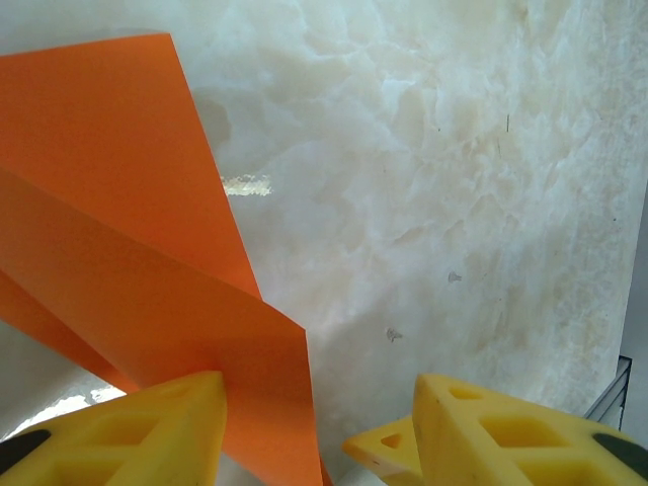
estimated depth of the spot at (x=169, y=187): 10.8 centimetres
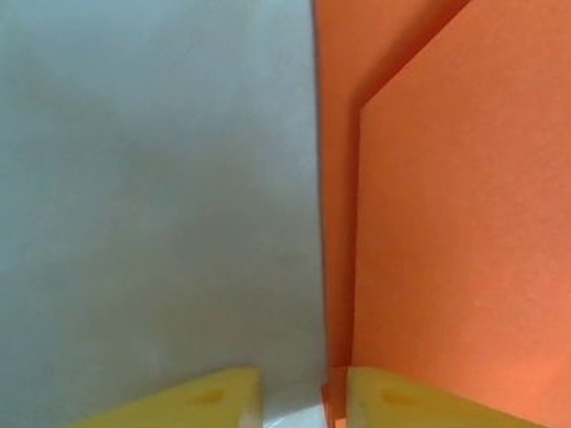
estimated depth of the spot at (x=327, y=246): 8.9 centimetres
